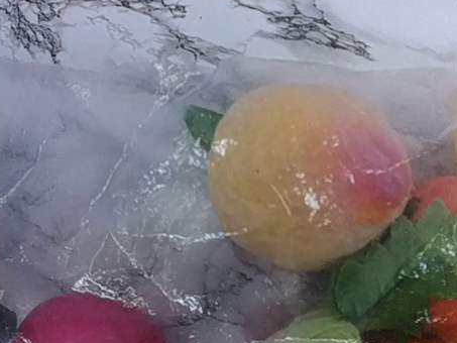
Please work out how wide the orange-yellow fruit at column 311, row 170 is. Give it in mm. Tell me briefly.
For the orange-yellow fruit at column 311, row 170, the width is 68 millimetres.
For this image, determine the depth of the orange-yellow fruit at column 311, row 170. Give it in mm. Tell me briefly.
In camera coordinates, the orange-yellow fruit at column 311, row 170 has a depth of 105 millimetres.
